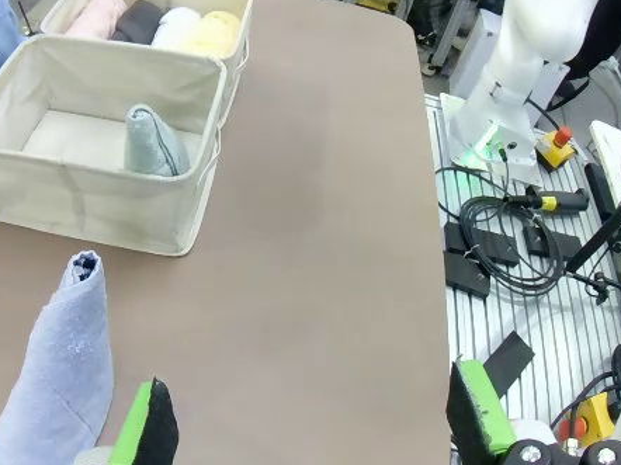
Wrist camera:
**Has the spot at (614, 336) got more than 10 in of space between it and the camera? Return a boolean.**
true

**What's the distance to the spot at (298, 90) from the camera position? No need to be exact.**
33 in

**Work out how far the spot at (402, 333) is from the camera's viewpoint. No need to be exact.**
24 in

